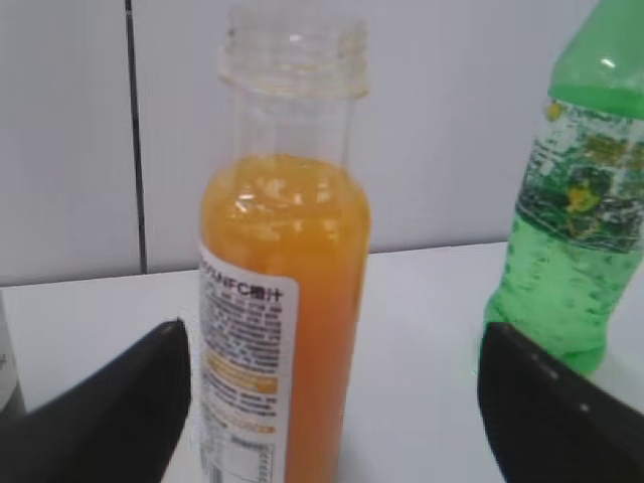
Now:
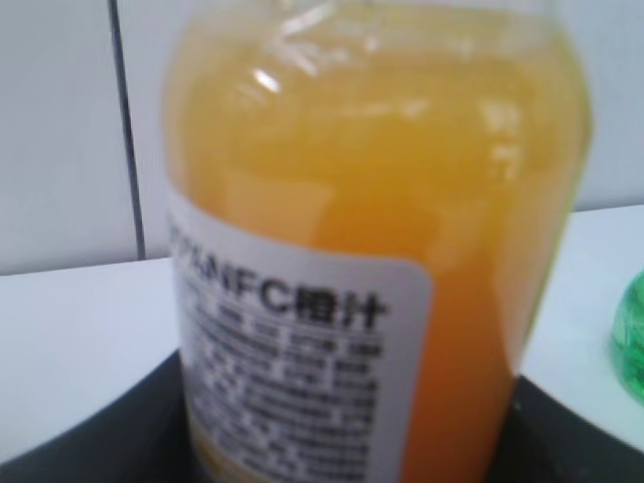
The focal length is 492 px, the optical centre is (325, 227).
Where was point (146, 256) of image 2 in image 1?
[147, 271]
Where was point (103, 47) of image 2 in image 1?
[123, 121]
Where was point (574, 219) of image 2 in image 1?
[481, 248]
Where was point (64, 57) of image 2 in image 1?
[95, 128]
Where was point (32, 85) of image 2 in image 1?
[71, 146]
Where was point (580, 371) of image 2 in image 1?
[453, 356]
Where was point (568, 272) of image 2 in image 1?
[465, 288]
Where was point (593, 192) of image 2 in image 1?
[498, 226]
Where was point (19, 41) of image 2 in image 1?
[64, 117]
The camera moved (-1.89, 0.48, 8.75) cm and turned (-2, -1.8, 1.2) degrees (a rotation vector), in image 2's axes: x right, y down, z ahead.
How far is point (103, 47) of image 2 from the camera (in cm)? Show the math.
Match in image 1: (123, 121)
Lens distortion: small
With the camera's turn undone = (123, 121) rotated by (2, 1.8, -1.2) degrees = (137, 108)
Disparity in y = 108 - 47 = 61 px
Pixels from centre = 108 - 227 = -119 px
Depth = (focal length × move down - pixels from centre × move ahead) / disparity = (492 × 0.48 - (-119) × 8.75) / 61 = (236.16 - (-1041.25)) / 61 = 1277.41 / 61 = 20.9 cm
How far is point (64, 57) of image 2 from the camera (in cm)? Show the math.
Match in image 1: (95, 128)
Lens distortion: small
With the camera's turn undone = (95, 128) rotated by (2, 1.8, -1.2) degrees = (110, 116)
Disparity in y = 116 - 57 = 59 px
Pixels from centre = 116 - 227 = -111 px
Depth = (focal length × move down - pixels from centre × move ahead) / disparity = (492 × 0.48 - (-111) × 8.75) / 59 = (236.16 - (-971.25)) / 59 = 1207.41 / 59 = 20.5 cm
